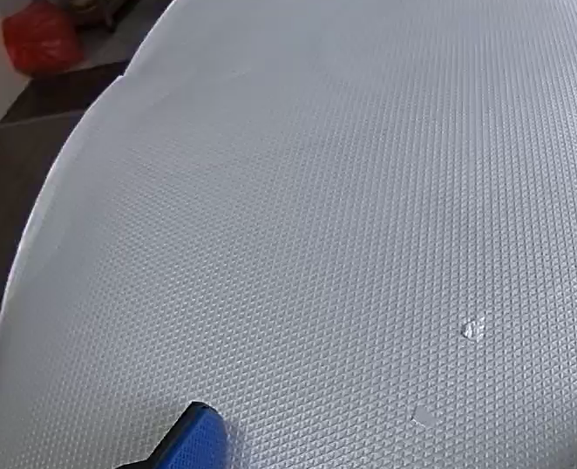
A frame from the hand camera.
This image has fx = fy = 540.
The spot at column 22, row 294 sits 17 centimetres from the camera.
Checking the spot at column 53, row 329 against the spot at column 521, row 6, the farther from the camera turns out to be the spot at column 521, row 6.
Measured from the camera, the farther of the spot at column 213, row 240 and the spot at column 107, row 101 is the spot at column 107, row 101.
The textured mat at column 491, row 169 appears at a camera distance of 15 centimetres.
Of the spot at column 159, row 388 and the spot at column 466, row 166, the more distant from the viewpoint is the spot at column 466, row 166.
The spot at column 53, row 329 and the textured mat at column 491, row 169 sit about 14 centimetres from each other.
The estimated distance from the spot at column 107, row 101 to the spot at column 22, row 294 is 10 centimetres.
